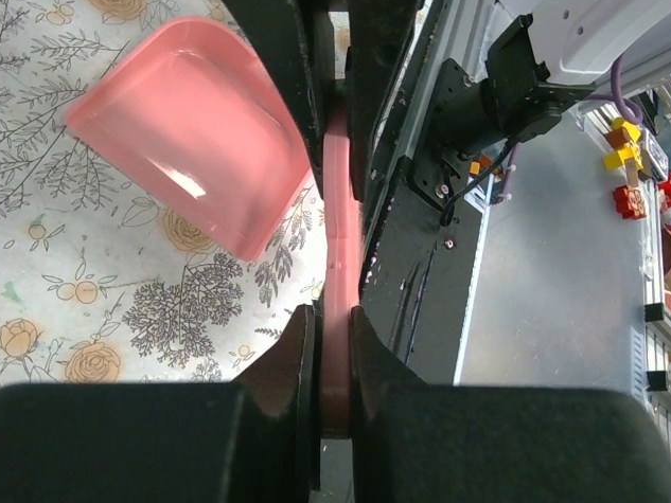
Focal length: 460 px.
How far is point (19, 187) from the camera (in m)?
0.250
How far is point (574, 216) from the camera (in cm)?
63.8
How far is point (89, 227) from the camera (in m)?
0.266
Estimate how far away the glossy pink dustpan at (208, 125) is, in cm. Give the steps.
Real size ≈ 14.7 cm
Endpoints: (122, 60), (297, 192)
Size in pixels = √((297 − 122)² + (192 − 60)²) = 219 px
Distance = focal length × real size ÷ size in pixels = 460 × 14.7 ÷ 219 = 30.9 cm
